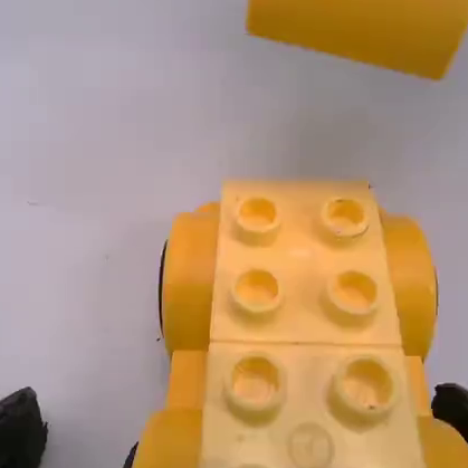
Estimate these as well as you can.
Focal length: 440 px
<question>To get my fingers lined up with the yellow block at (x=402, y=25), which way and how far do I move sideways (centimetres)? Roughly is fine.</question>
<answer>It comes to 3 centimetres right.</answer>
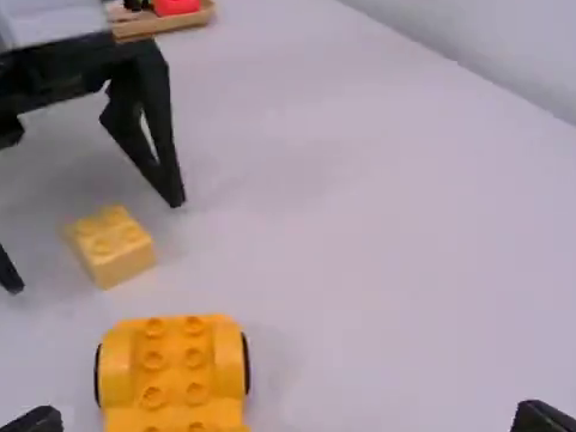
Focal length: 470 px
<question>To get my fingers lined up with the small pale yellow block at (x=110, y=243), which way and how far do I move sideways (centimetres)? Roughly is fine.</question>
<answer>It comes to 9 centimetres left.</answer>
